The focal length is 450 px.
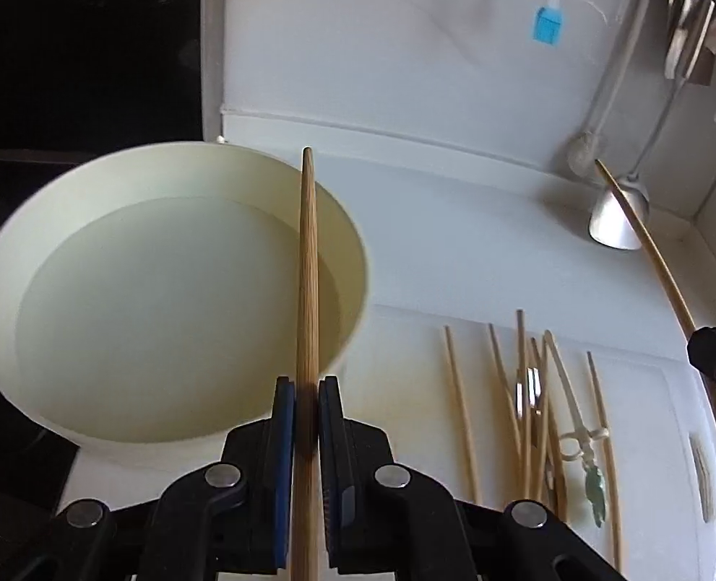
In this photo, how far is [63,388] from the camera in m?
0.246

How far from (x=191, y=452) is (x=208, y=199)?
264 millimetres

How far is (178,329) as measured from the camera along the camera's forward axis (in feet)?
0.986

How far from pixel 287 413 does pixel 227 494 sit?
33 millimetres

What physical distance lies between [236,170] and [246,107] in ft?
0.547

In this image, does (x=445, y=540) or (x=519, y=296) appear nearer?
(x=445, y=540)

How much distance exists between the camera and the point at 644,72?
426 millimetres

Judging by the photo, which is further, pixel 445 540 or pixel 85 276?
pixel 85 276

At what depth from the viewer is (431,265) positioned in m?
0.429

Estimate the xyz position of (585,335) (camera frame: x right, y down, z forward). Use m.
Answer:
(0.231, 0.046, 0.404)

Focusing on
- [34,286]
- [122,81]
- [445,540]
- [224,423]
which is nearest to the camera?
[445,540]

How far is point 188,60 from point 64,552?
443mm

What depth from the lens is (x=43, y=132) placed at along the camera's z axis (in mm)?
425

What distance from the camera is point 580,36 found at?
0.411 metres

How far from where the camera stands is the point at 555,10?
345 millimetres

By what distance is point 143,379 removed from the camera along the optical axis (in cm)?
26.8

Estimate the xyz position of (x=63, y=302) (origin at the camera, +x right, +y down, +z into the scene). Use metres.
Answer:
(-0.228, 0.011, 0.291)

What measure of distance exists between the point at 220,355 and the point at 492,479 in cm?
21.0

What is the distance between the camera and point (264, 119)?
504 millimetres

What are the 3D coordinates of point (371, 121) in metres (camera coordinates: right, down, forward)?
(0.019, -0.205, 0.514)

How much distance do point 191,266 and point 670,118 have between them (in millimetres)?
627

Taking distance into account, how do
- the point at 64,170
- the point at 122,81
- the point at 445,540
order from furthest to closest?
1. the point at 64,170
2. the point at 122,81
3. the point at 445,540

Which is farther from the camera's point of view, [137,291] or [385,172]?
[385,172]
